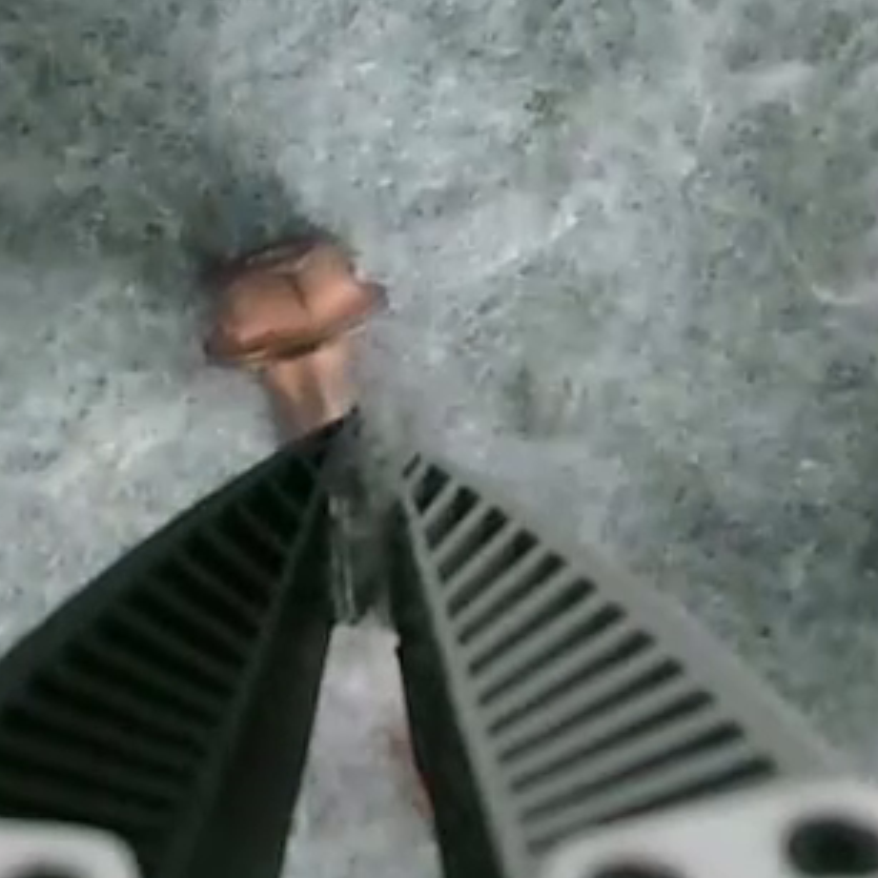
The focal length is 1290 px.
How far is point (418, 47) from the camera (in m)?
0.15
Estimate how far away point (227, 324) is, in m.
0.14
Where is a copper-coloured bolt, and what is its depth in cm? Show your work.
Pixel: (293, 316)
Edge pixels: (233, 257), (356, 385)
Size in the image = √((356 - 233)² + (385 - 257)²) = 178 px
Real size ≈ 2.0 cm
Depth = focal length × real size / size in the image = 1290 × 2.0 / 178 = 14.5 cm
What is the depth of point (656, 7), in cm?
15.2
